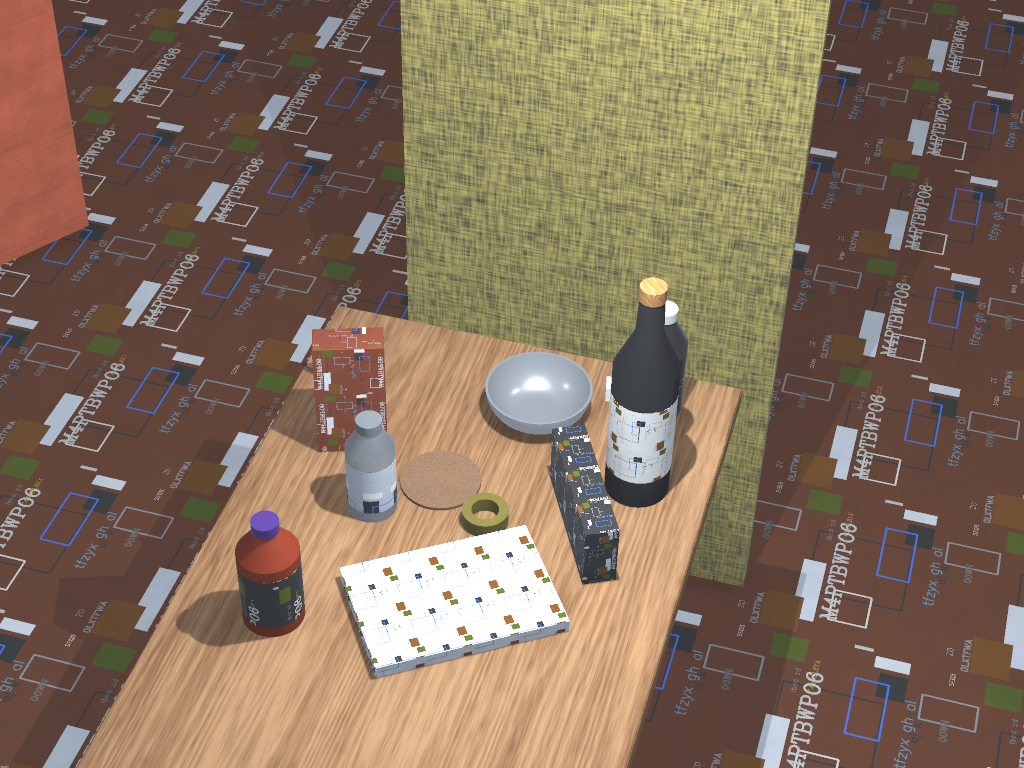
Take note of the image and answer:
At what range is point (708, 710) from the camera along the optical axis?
284.9cm

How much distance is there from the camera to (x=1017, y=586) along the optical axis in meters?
3.04

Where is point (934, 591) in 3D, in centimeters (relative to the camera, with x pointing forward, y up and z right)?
(303.3, -33.1, 67.3)

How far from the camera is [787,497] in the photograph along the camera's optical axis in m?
3.18

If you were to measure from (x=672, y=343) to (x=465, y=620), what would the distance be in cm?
42.8

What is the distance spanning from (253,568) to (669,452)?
0.50m

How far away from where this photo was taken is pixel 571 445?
2168 mm

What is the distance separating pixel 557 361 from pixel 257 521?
51.0cm

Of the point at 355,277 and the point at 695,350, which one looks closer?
the point at 695,350

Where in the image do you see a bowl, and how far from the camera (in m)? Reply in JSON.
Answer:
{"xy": [538, 392], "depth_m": 2.347}

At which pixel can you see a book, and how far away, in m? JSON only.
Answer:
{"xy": [452, 600], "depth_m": 2.078}

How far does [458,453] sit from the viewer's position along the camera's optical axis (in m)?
2.27

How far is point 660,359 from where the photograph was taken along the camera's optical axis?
207.7 centimetres

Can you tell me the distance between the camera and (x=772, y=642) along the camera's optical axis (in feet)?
9.67

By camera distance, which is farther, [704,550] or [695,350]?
[704,550]

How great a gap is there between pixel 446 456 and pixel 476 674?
0.33m

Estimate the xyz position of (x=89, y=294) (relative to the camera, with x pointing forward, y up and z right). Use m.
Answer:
(3.541, 0.166, -0.786)

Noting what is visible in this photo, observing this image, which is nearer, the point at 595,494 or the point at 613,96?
the point at 595,494

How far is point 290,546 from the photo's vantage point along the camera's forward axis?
6.571 feet
